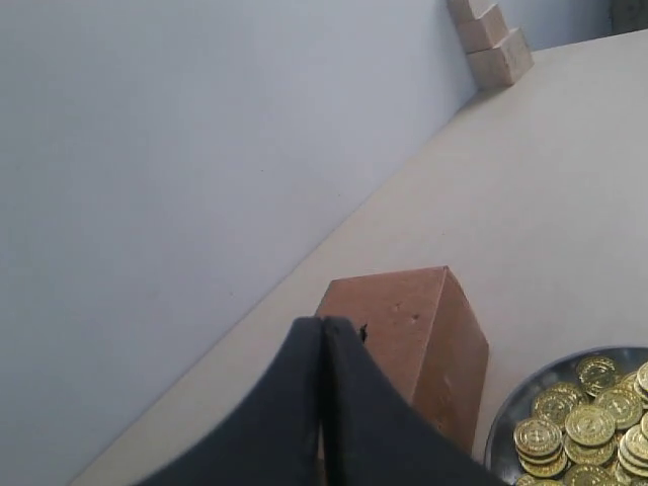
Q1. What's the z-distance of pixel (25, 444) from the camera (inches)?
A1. 24.4 in.

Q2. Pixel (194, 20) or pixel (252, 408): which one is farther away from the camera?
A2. Pixel (194, 20).

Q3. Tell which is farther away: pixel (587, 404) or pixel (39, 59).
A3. Pixel (39, 59).

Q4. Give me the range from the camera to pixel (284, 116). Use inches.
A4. 30.2 in.

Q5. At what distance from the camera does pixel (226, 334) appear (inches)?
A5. 29.7 in.

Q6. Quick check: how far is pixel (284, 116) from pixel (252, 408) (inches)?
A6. 28.2 in.

